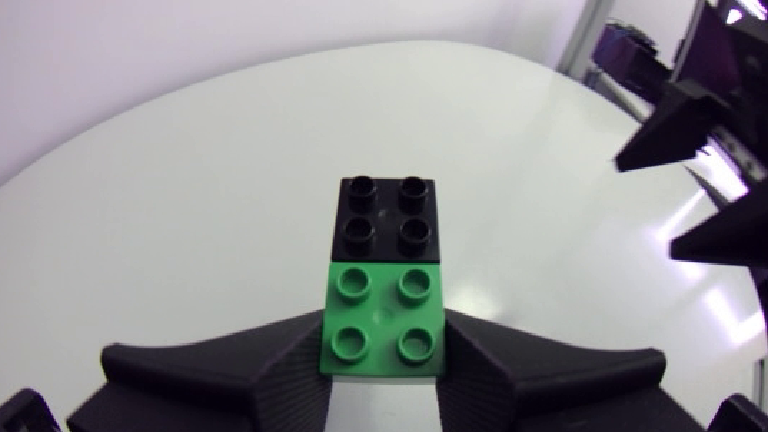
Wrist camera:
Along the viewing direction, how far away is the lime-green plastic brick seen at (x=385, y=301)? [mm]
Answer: 88 millimeters
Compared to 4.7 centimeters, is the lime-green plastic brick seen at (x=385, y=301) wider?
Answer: no
